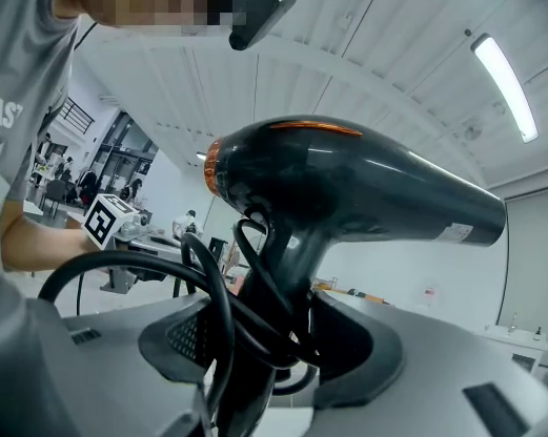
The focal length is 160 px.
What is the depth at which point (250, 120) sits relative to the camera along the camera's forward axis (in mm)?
2104

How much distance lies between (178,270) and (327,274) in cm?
517.5

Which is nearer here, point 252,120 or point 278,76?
point 278,76

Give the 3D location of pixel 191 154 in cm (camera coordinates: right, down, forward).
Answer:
(-217.0, -167.8, 375.4)

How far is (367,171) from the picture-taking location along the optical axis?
66 mm

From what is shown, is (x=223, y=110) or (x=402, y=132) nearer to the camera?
(x=402, y=132)

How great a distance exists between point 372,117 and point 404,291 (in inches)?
126.94

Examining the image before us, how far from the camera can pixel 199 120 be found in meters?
2.301

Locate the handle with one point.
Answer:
[275,274]

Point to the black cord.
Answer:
(212,296)

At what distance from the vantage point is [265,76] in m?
1.352

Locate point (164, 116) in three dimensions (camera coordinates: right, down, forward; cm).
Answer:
(-199.4, -186.1, 224.5)

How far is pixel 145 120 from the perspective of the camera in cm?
235.6

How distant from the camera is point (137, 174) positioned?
177.17 inches

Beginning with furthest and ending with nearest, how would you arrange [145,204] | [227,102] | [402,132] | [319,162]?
1. [145,204]
2. [227,102]
3. [402,132]
4. [319,162]

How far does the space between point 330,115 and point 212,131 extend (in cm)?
204.8

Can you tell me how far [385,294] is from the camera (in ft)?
9.671

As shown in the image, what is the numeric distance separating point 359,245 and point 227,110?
462.0 centimetres

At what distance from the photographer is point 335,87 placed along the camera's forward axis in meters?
1.262
